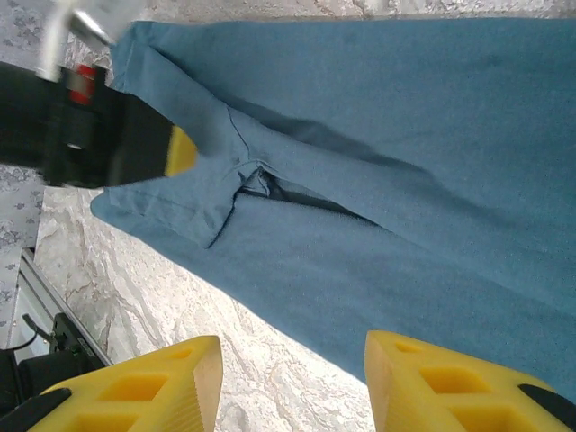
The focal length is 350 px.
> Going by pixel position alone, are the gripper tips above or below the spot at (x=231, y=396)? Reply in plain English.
The gripper tips appear above the spot at (x=231, y=396) in the frame.
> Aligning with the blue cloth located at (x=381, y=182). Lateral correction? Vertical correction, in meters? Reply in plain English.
0.054 meters to the right and 0.002 meters up should do it.
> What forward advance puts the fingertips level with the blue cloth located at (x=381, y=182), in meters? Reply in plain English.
Roughly 0.126 meters.
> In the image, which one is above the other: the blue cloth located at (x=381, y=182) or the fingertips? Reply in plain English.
In the image, the blue cloth located at (x=381, y=182) is above the fingertips.
